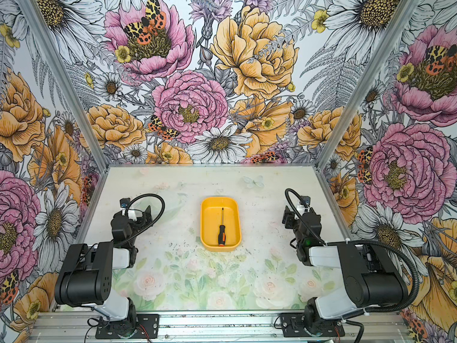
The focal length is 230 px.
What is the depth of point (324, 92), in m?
0.97
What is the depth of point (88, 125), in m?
1.07
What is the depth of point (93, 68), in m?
0.89
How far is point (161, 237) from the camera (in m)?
0.96
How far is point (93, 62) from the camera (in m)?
0.87
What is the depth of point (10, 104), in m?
0.67
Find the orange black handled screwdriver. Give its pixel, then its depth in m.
(222, 236), 0.931 m
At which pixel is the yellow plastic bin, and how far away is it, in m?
(211, 207), 1.035 m
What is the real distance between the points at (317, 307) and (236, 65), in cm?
87.6
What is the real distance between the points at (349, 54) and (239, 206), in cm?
73.9
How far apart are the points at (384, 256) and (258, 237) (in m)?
0.51
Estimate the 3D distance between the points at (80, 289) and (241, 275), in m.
0.58
